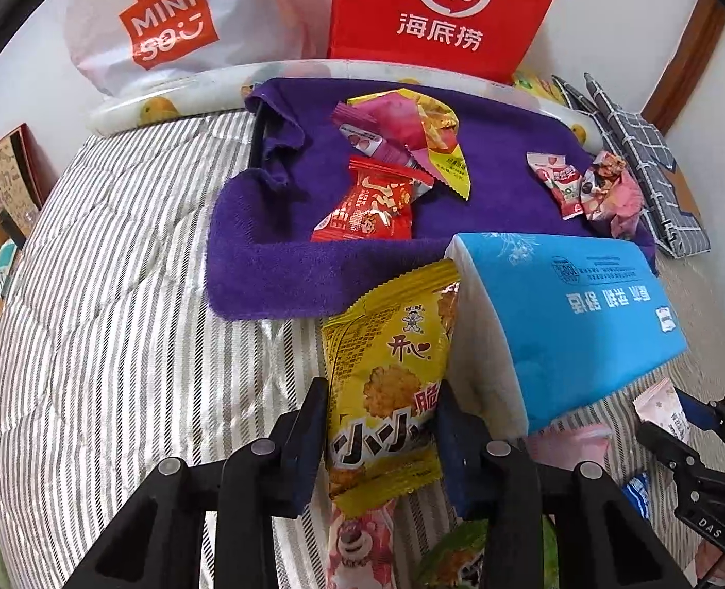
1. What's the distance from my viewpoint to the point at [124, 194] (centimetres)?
19.2 cm
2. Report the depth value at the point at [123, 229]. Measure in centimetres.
17.6 cm
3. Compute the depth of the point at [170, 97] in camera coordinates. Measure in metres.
0.215 m
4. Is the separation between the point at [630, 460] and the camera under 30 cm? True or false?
true
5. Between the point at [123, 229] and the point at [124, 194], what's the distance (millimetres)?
42 mm
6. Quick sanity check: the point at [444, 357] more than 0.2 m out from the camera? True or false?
false
